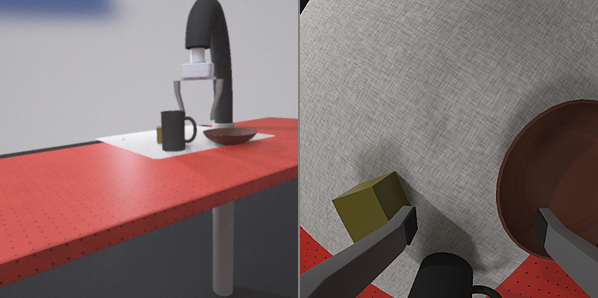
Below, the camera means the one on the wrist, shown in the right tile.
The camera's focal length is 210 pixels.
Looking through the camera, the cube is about 161 mm away.
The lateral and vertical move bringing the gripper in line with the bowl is 99 mm to the right and 13 mm up.
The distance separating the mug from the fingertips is 90 mm.
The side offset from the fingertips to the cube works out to 90 mm to the left.
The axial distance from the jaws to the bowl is 65 mm.
